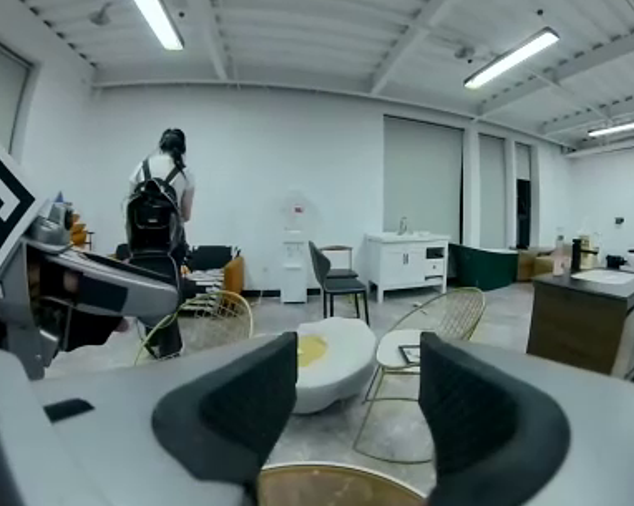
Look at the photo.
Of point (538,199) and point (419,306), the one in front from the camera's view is point (419,306).
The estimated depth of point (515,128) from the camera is 2.9m.
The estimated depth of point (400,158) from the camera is 3.1m.
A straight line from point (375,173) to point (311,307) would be 1.8m long.
